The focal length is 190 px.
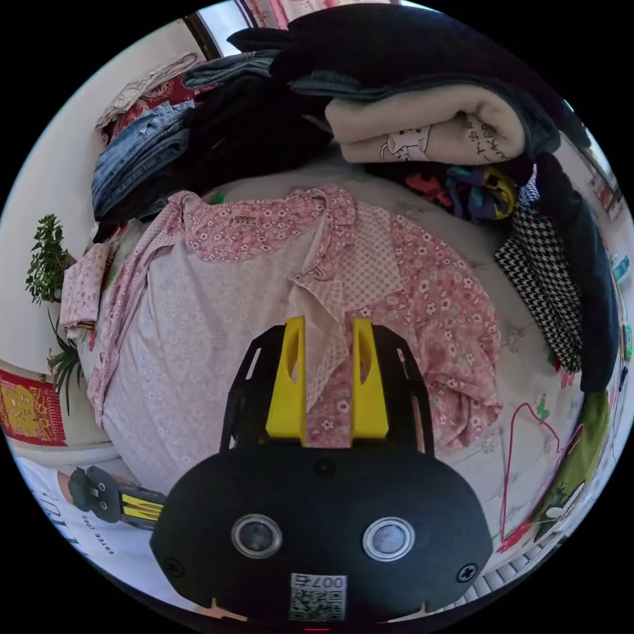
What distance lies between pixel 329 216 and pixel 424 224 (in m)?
0.135

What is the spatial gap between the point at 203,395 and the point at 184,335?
8.4cm

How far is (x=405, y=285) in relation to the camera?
0.180 meters

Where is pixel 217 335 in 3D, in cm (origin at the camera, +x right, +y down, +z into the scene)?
(-11.8, 1.4, 19.8)

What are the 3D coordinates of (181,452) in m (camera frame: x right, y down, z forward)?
(-0.177, 0.167, 0.166)

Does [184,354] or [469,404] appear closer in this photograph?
[469,404]

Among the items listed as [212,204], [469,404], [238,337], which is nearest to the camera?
[469,404]

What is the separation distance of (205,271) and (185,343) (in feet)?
0.347

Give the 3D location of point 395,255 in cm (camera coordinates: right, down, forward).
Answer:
(8.7, -7.6, 19.4)

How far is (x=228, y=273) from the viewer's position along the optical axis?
228 millimetres

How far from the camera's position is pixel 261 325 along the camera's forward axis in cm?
19.6

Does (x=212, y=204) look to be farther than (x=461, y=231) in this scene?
Yes

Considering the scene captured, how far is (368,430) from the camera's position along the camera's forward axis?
0.058m

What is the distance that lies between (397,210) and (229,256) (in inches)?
9.88

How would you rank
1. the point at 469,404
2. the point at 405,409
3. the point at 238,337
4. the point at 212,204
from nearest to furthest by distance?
the point at 405,409, the point at 469,404, the point at 238,337, the point at 212,204

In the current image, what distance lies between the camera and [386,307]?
0.594 feet

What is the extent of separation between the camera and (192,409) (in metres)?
0.177

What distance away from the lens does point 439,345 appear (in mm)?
154

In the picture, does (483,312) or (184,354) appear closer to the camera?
(483,312)

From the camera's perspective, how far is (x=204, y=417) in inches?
6.80

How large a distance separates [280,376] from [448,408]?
0.166 meters

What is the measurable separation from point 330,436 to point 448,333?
0.490 feet

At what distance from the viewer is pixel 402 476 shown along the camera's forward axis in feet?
0.129
